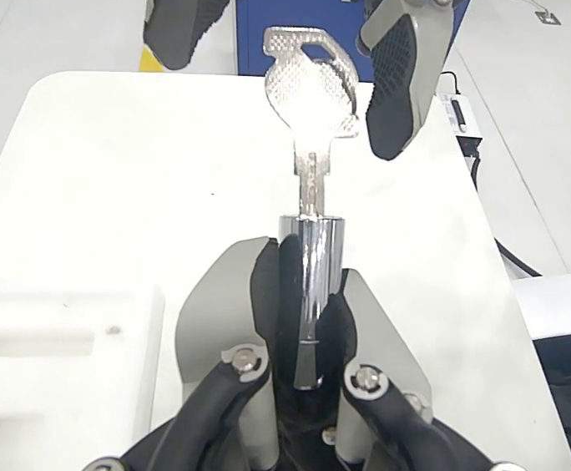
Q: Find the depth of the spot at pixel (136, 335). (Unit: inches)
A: 13.6
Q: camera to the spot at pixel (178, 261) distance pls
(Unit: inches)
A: 17.0
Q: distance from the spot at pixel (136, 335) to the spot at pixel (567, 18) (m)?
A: 2.741
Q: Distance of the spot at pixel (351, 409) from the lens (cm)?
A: 8.0
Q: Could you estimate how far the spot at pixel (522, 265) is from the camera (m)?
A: 1.173
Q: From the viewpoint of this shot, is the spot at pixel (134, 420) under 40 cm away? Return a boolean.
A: True
